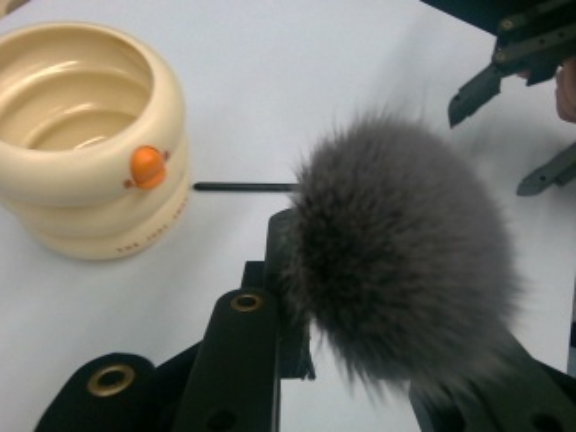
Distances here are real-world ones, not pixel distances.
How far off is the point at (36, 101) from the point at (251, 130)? Roughly 5.6 inches.
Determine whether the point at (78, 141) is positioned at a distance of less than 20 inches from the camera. Yes.
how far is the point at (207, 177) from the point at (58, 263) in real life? Roughly 4.2 inches.
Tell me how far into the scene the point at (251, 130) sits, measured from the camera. Roughly 11.9 inches.
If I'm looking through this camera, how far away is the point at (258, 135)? Roughly 11.9 inches.
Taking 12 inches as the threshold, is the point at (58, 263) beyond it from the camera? No.
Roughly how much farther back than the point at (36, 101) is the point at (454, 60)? Roughly 6.9 inches.
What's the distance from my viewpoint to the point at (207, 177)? Roughly 10.9 inches.
